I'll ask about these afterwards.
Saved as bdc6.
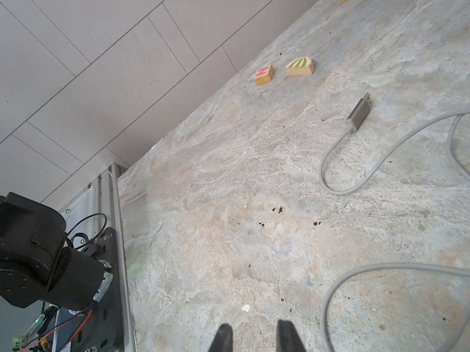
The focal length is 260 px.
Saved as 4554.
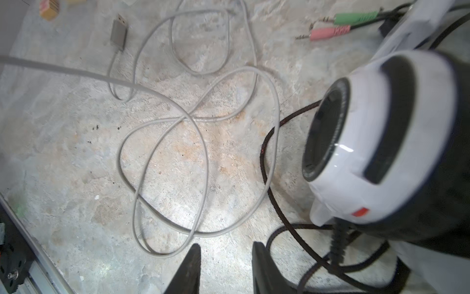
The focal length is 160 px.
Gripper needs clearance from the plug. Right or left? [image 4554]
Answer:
Right.
